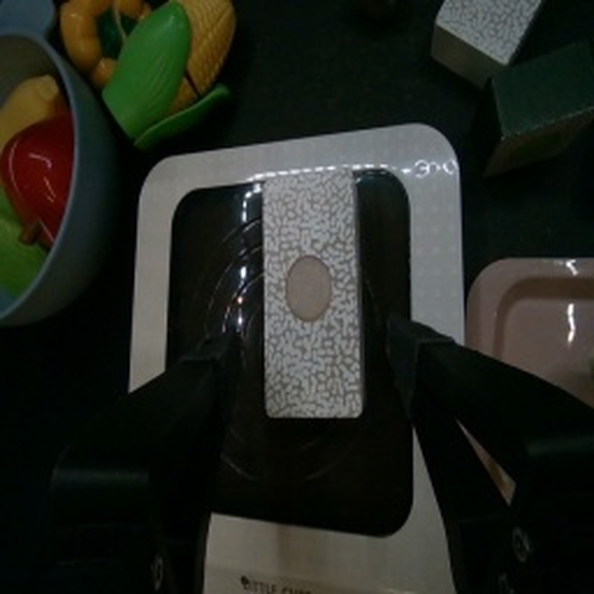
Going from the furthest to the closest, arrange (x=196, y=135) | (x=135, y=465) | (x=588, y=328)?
(x=196, y=135), (x=588, y=328), (x=135, y=465)

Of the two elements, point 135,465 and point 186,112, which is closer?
point 135,465

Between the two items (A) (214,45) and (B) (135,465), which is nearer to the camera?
(B) (135,465)

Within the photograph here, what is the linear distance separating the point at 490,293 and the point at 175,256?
0.522 ft

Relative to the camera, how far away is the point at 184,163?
7.72 inches

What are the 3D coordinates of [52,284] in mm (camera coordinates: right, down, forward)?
(-133, -6, 196)

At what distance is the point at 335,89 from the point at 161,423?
0.163 metres

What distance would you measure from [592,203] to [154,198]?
0.721 feet

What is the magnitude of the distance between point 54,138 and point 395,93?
0.181 m

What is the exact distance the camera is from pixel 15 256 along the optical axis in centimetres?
21.0

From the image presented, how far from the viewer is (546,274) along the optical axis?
16.9 cm

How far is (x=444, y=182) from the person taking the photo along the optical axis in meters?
0.162

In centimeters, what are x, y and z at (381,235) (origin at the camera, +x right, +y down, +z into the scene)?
(4.0, -2.2, 17.1)

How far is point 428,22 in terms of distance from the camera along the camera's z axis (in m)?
0.186

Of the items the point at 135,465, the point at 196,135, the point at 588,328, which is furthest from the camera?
the point at 196,135

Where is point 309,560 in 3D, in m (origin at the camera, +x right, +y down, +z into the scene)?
(0.006, 0.090, 0.166)

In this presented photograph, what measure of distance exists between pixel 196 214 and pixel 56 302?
93 millimetres

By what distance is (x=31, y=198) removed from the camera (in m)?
0.194

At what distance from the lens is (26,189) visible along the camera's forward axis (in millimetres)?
193

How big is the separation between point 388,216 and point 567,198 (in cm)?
8.8

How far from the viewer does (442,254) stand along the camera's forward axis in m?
0.160

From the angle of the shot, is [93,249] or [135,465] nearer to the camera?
[135,465]

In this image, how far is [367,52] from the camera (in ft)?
0.629
